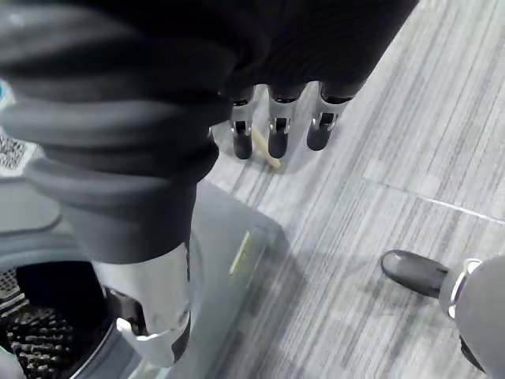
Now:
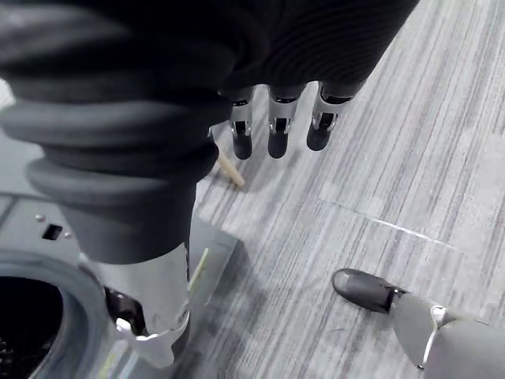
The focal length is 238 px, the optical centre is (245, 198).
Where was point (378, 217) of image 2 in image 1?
[432, 197]
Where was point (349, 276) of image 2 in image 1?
[400, 258]
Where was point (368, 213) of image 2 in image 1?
[421, 193]
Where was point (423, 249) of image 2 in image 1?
[484, 231]
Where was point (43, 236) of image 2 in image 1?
hidden
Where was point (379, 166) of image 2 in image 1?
[434, 141]
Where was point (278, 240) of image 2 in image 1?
[319, 222]
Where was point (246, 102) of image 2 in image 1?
on the gripper
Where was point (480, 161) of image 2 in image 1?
out of view
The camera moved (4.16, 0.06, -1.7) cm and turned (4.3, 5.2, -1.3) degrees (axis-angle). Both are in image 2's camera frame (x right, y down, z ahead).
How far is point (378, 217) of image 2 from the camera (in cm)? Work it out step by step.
Same point in image 1: (432, 197)
Lens distortion: small
With the camera's turn undone = (432, 197) rotated by (-4.3, -5.2, 1.3) degrees = (400, 218)
Disparity in x = 400 - 378 = 22 px
Pixels from centre = 400 - 245 = 155 px
Depth = (focal length * move right - pixels from centre * move ahead) / disparity = (238 * 4.16 - 155 * (-1.7)) / 22 = (990.08 - (-263.5)) / 22 = 1253.58 / 22 = 57.0 cm
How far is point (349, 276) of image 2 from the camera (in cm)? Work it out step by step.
Same point in image 1: (400, 258)
Lens distortion: small
With the camera's turn undone = (400, 258) rotated by (-4.3, -5.2, 1.3) degrees = (372, 277)
Disparity in x = 372 - 349 = 23 px
Pixels from centre = 372 - 245 = 127 px
Depth = (focal length * move right - pixels from centre * move ahead) / disparity = (238 * 4.16 - 127 * (-1.7)) / 23 = (990.08 - (-215.9)) / 23 = 1205.98 / 23 = 52.4 cm
